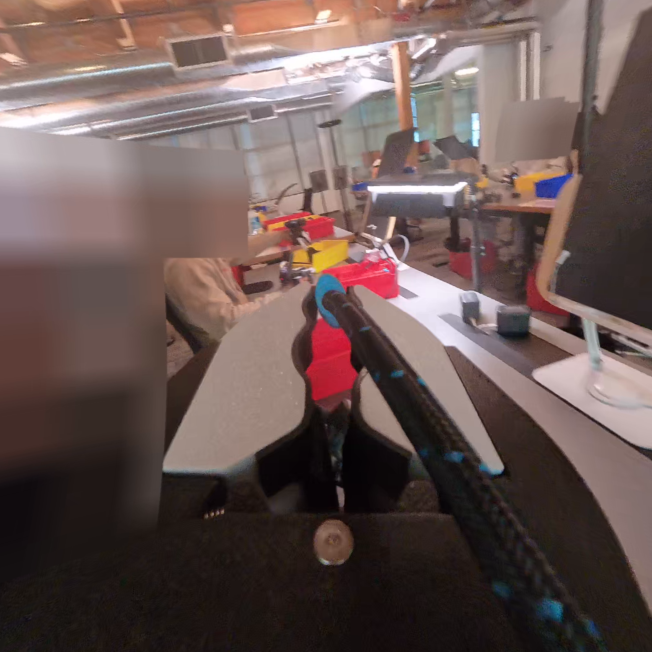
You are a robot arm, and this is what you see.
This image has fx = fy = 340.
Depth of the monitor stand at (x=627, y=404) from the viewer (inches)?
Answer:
Estimated at 22.2 in.
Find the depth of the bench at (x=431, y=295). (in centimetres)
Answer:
Close to 117.3 cm.
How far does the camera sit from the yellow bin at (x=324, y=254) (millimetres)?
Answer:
Depth: 1717 mm.
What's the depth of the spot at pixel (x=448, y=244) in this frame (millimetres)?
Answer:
About 3519 mm from the camera.
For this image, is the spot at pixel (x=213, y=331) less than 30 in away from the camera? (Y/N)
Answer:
N
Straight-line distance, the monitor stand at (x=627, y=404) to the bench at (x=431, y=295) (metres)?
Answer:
Straight line: 0.668 m.
